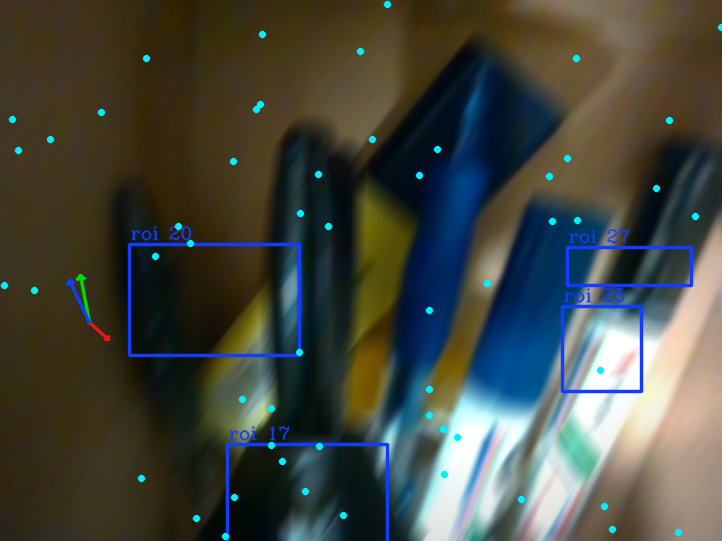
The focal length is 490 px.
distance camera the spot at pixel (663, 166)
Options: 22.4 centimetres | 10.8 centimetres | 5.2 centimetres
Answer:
10.8 centimetres
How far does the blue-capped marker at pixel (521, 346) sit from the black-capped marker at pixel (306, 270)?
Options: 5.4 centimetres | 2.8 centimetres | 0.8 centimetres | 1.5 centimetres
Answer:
5.4 centimetres
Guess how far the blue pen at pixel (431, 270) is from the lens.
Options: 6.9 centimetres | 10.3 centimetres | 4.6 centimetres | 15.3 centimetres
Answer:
10.3 centimetres
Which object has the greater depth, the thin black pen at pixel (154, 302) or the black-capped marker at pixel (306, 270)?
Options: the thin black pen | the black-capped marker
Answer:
the thin black pen
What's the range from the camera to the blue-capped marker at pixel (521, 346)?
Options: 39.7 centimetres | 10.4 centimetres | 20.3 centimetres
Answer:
10.4 centimetres
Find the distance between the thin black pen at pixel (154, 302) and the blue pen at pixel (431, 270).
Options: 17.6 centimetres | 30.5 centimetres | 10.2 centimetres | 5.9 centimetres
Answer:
5.9 centimetres
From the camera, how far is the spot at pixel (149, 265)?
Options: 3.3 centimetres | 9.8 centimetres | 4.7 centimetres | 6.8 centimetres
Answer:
9.8 centimetres
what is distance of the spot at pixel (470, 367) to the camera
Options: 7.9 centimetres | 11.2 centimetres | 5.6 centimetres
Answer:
11.2 centimetres
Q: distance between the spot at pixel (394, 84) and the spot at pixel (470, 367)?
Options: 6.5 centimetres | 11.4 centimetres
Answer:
6.5 centimetres
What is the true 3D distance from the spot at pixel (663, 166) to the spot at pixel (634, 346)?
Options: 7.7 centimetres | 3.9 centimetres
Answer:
3.9 centimetres
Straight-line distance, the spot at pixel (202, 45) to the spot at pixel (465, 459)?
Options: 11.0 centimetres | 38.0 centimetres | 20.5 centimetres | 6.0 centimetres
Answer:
11.0 centimetres
